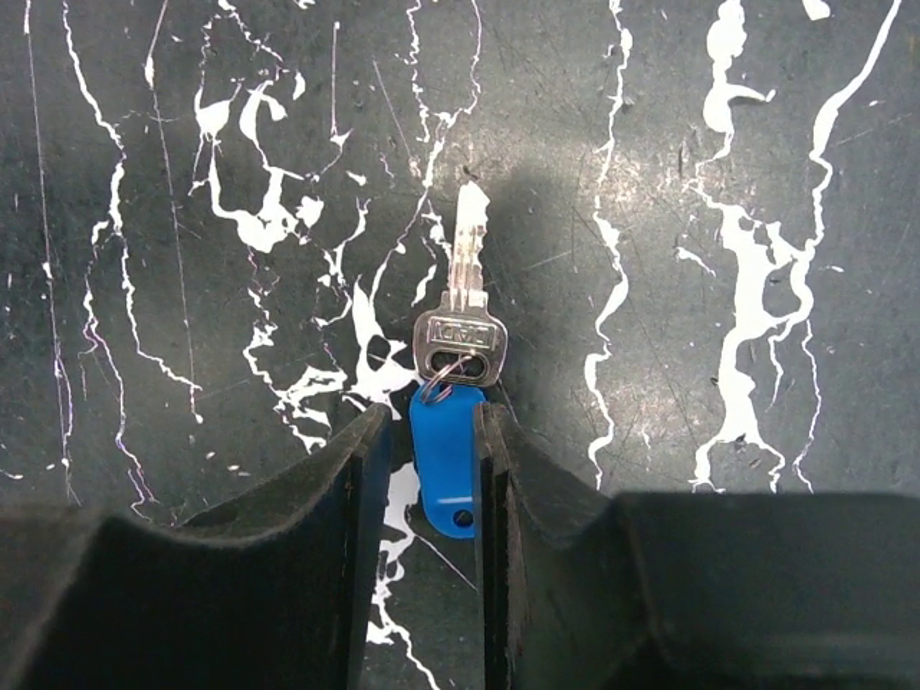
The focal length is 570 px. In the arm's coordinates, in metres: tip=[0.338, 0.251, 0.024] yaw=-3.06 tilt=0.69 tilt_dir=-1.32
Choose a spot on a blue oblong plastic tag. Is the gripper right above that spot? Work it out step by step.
Blue oblong plastic tag: at (442, 427)
Spot straight below the gripper: (431, 411)
Gap right in the picture ≈ 0.003 m
Gap up in the picture ≈ -0.004 m
Picture right, in the arm's axes = (cos(yaw), sin(yaw)) = (cos(-3.06), sin(-3.06)) = (-0.997, -0.082)
Picture up, in the arm's axes = (-sin(yaw), cos(yaw)) = (0.082, -0.997)
Move = gap right × picture right + gap up × picture up = 0.003 × (-0.997, -0.082) + (-0.004) × (0.082, -0.997) = (-0.003, 0.004) m
Goal = tip + move = (0.338, 0.251) + (-0.003, 0.004) = (0.335, 0.255) m
Distance to move = √((-0.003)² + 0.004²) = 0.005 m
Lined up (within 0.02 m)? 0.005 < 0.02, so yes
